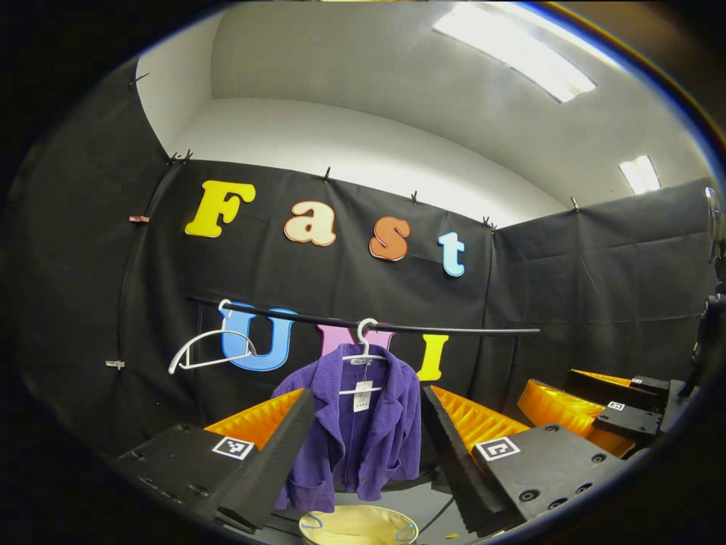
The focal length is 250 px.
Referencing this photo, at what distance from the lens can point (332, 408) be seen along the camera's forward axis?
0.396 meters

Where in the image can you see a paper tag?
(362,396)

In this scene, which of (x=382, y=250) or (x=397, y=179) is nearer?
(x=382, y=250)

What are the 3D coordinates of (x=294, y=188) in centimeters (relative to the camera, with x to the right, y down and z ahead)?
(-32.3, -44.5, 104.4)

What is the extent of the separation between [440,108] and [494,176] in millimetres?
882

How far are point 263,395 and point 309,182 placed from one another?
110.4 centimetres

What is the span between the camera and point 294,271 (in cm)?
96.7

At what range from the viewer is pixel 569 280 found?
80.6 centimetres

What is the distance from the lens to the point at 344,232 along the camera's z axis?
1070 millimetres

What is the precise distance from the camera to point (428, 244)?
3.869 ft

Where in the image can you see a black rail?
[460,331]

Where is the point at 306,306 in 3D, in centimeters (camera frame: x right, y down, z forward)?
(-22.9, 15.4, 95.2)

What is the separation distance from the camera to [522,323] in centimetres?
84.0

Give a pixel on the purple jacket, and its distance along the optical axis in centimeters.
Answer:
[355,431], 46.8 centimeters

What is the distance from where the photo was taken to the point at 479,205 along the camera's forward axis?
67.32 inches

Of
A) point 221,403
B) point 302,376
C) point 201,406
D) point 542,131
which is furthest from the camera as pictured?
point 542,131

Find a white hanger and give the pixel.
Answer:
(365, 352)

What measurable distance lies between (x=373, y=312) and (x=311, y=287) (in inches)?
11.49

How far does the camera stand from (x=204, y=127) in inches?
46.54

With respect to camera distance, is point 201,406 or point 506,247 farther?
point 506,247

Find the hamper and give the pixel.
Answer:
(358,524)

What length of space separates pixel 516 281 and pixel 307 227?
0.973 meters
